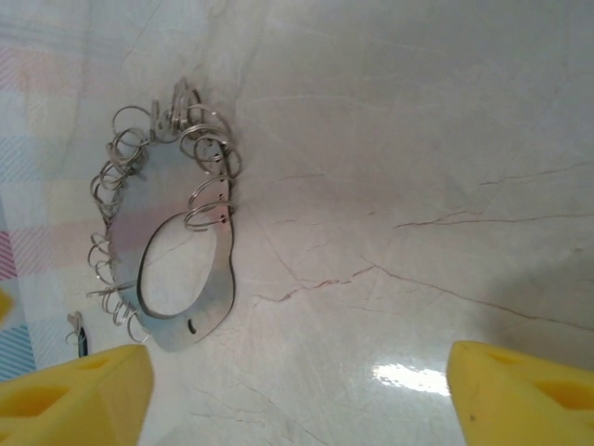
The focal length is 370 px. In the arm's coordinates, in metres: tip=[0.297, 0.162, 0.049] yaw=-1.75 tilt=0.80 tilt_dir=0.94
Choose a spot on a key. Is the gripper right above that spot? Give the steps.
Key: pixel (79, 337)
Going straight down, the gripper lands at: (379, 316)
Offset right in the image: about -0.354 m
Offset up in the image: about -0.119 m
Image right, in the arm's axes = (cos(yaw), sin(yaw)) = (cos(-1.75), sin(-1.75)) = (-0.178, -0.984)
Image up, in the arm's axes = (-sin(yaw), cos(yaw)) = (0.984, -0.178)
Move = offset right * image right + offset up * image up = -0.354 * (-0.178, -0.984) + (-0.119) * (0.984, -0.178) = (-0.054, 0.370) m
Target = tip + move = (0.297, 0.162) + (-0.054, 0.370) = (0.243, 0.532) m
Length of the move = sqrt((-0.054)^2 + 0.370^2) = 0.374 m
Lined up (within 0.02 m)? 0.374 >= 0.02, so no
